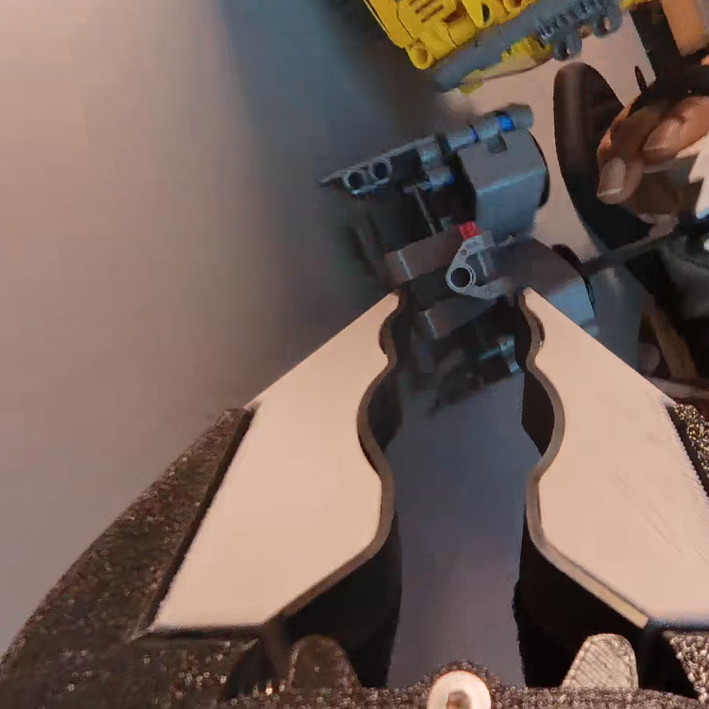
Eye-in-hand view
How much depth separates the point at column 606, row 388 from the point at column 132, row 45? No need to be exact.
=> 6 cm
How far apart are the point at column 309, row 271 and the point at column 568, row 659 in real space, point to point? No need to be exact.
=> 16 cm
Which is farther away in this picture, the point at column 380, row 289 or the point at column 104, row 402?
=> the point at column 380, row 289
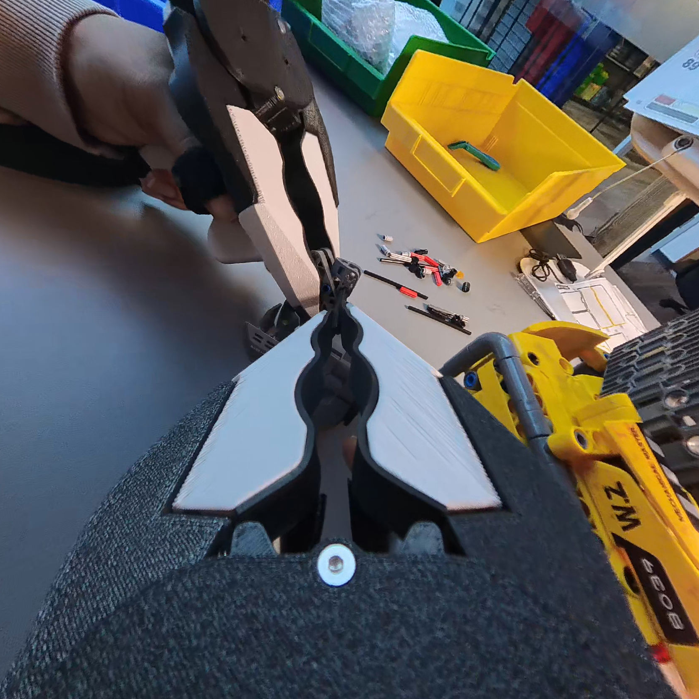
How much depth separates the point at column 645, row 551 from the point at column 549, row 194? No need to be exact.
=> 30 cm
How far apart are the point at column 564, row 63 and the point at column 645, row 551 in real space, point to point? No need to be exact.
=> 542 cm
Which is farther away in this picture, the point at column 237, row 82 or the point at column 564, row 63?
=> the point at column 564, row 63
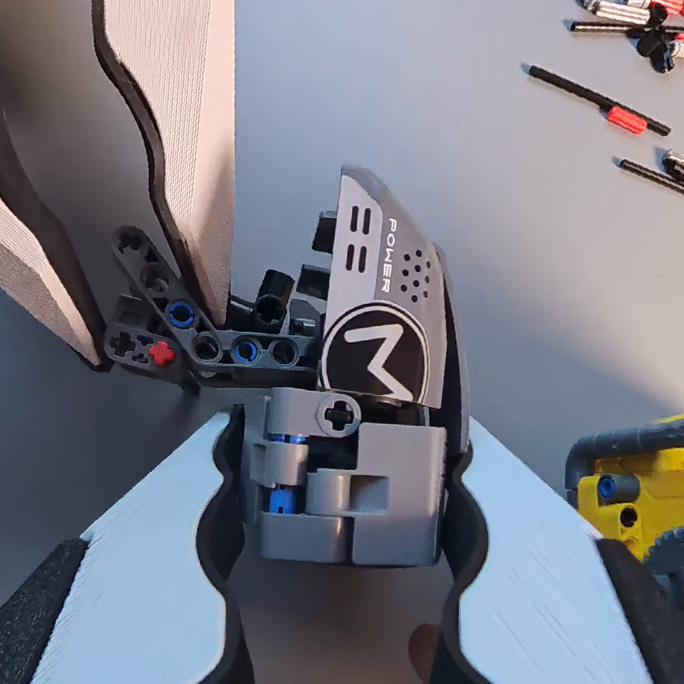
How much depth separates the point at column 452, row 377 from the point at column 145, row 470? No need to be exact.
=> 5 cm
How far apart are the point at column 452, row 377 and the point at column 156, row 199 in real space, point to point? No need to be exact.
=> 6 cm
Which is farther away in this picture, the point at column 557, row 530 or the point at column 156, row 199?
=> the point at column 156, row 199
